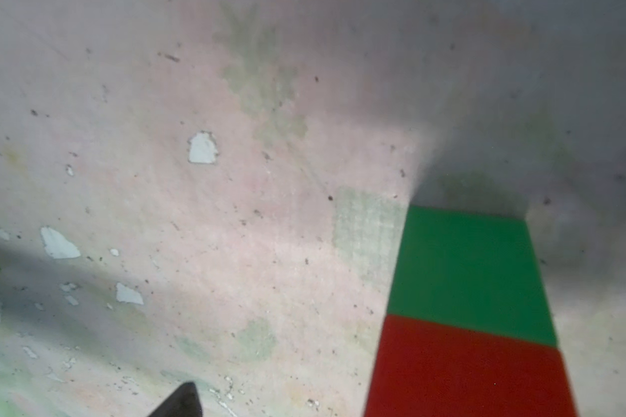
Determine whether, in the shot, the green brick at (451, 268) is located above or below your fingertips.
Above

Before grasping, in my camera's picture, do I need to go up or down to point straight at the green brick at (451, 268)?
Up

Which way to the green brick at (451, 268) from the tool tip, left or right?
Right

